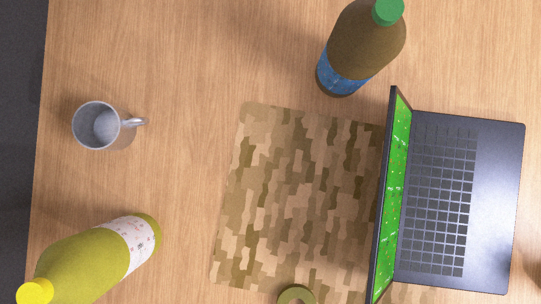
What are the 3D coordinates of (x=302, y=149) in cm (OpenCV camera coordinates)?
(5.9, -0.5, 70.2)

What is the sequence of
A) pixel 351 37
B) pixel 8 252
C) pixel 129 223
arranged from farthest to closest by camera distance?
1. pixel 8 252
2. pixel 129 223
3. pixel 351 37

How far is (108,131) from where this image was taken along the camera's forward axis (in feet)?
2.311

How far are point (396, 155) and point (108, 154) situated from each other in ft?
1.651

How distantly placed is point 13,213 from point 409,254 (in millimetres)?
691

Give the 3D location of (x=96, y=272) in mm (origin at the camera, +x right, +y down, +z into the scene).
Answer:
(-207, 144, 459)

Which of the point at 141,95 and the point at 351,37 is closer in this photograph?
the point at 351,37

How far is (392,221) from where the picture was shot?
60.5 cm

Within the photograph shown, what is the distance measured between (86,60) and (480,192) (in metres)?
0.754

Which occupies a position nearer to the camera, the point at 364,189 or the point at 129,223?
the point at 129,223

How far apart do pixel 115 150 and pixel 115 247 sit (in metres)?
0.236

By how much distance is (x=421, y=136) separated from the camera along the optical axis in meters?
0.688

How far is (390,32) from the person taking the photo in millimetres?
429

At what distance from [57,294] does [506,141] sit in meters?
0.727

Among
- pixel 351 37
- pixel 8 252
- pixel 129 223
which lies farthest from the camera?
pixel 8 252

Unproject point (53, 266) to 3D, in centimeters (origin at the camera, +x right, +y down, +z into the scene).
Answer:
(-24.1, 12.8, 42.9)

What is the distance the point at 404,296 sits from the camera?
695mm

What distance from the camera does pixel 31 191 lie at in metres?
0.705

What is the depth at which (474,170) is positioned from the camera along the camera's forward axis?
2.255 ft

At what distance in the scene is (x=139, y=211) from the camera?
705 millimetres

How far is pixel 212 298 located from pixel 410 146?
0.451 m

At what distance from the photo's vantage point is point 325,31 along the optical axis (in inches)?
27.93
